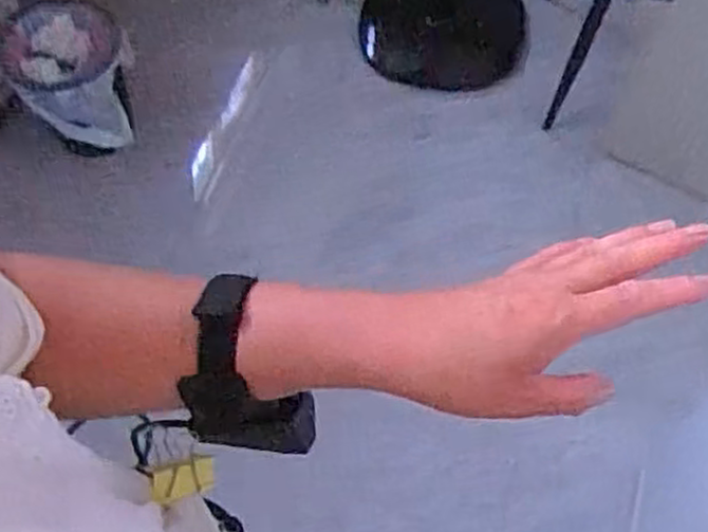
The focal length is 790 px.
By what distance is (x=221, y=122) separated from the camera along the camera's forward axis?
210.2 centimetres

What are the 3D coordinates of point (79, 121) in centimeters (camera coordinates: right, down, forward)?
(-58.0, -30.5, 167.6)

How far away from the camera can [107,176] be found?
6.157 ft

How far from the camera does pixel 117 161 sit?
6.102 feet

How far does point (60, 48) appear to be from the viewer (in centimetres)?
163.7

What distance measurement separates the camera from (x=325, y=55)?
6.860ft

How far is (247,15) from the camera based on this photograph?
2.03 meters

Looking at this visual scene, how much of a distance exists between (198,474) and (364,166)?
5.292ft

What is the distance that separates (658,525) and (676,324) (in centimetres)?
50.8

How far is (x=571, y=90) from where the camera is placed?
178.7 cm

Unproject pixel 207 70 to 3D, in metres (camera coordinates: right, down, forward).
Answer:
(-0.360, -0.477, 1.966)

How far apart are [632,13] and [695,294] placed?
1.40 metres

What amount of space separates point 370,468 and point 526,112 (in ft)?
2.94

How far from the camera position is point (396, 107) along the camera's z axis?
1.99 m

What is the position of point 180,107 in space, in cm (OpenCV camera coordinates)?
(-45.7, -41.4, 209.5)

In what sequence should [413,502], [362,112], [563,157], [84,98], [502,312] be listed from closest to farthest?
1. [502,312]
2. [413,502]
3. [84,98]
4. [563,157]
5. [362,112]

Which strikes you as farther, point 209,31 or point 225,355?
point 209,31

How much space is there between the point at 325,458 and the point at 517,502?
384 millimetres

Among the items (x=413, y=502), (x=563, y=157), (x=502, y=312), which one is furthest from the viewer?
(x=563, y=157)

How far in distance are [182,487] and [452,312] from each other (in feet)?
0.64

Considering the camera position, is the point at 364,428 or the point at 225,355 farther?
the point at 364,428

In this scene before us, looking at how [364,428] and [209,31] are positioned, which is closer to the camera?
[364,428]

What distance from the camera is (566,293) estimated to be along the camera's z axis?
38.2cm
